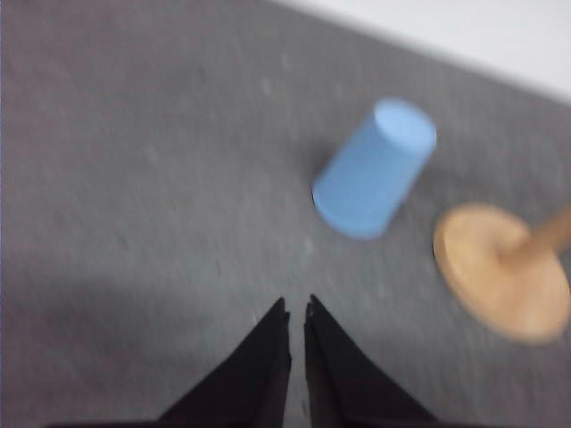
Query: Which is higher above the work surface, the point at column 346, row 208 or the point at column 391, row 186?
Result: The point at column 391, row 186 is higher.
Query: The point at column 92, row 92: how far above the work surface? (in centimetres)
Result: Its height is 0.0 centimeters.
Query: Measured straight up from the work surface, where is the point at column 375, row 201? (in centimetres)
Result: Its height is 4.5 centimeters.
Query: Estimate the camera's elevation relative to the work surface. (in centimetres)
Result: The camera is at 28.8 centimeters.
